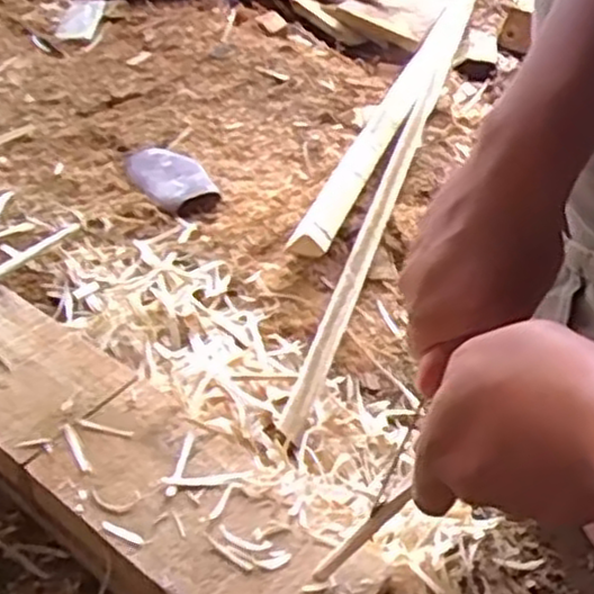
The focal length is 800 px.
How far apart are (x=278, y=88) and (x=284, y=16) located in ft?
0.594

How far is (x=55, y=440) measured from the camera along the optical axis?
501 millimetres

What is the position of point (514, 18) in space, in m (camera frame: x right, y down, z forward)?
(0.327, -0.418, 1.159)

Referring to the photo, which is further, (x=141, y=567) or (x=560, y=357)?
(x=141, y=567)

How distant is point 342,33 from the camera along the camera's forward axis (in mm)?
1035

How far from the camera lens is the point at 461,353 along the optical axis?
34.3 centimetres

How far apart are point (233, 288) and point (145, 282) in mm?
71

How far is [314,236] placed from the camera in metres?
0.657

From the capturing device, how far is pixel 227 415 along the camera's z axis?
21.35 inches

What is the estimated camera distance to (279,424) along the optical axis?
1.781 ft

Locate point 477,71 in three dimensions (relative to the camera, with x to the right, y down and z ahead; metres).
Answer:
(0.247, -0.308, 1.061)

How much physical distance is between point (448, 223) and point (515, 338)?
0.356 feet

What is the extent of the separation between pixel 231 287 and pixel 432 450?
34.2cm

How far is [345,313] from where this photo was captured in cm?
64.5

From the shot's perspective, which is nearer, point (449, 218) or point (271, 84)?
point (449, 218)

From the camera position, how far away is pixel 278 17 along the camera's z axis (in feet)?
3.349

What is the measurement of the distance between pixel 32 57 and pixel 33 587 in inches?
25.93

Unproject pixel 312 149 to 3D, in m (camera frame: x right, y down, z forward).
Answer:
(0.016, -0.157, 0.836)

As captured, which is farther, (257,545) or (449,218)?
(257,545)

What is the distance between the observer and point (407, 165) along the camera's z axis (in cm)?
83.8

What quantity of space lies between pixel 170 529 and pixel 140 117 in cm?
50.1

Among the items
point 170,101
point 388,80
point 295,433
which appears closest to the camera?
point 295,433

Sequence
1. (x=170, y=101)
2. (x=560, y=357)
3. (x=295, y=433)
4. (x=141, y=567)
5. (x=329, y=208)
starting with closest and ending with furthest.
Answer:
(x=560, y=357) → (x=141, y=567) → (x=295, y=433) → (x=329, y=208) → (x=170, y=101)
